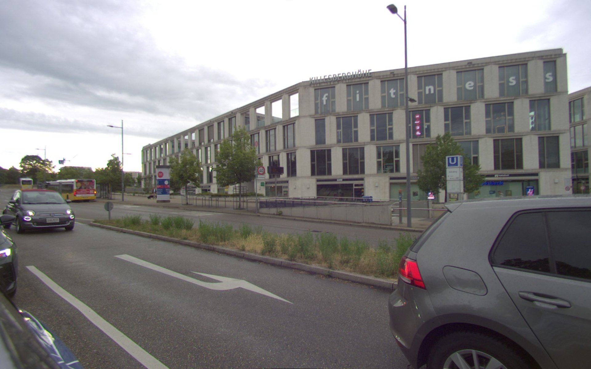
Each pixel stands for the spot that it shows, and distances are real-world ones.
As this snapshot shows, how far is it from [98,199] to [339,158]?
39169 millimetres

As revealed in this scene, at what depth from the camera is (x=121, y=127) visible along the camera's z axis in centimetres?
3953

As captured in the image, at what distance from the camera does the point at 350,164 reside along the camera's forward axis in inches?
1544

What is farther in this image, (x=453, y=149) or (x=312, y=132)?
(x=312, y=132)

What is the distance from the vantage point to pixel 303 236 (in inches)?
457

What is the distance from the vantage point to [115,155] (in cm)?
4587

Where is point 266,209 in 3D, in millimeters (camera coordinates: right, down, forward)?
(-1630, 1701, 20784)

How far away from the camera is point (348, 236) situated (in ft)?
38.2

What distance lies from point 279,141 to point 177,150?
132ft

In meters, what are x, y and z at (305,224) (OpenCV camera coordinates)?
(0.76, 2.11, 16.37)

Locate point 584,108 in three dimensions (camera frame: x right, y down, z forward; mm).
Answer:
(44297, -11097, 46407)

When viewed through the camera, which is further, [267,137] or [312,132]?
[267,137]

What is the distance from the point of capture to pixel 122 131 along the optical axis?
131ft

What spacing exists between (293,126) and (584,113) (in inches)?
1739

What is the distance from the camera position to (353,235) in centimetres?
1221

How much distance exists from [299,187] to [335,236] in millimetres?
29095

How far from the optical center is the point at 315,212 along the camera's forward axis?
59.0 feet

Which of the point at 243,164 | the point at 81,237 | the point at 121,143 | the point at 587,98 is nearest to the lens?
the point at 81,237

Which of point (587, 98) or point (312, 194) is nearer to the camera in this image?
point (312, 194)

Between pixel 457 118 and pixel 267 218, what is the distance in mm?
28108

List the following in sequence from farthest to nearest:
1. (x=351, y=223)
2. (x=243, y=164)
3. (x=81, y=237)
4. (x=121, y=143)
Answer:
(x=121, y=143)
(x=243, y=164)
(x=351, y=223)
(x=81, y=237)

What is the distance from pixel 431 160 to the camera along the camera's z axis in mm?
26790

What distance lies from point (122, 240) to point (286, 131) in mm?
35458
